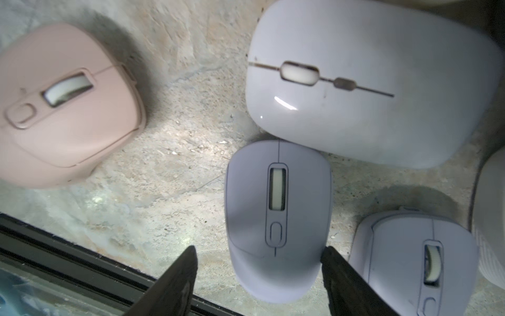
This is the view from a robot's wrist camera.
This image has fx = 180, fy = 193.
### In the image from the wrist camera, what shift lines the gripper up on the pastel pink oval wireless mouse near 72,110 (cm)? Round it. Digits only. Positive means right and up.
(-9, 7)

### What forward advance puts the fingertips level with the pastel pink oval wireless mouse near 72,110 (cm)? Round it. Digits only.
2

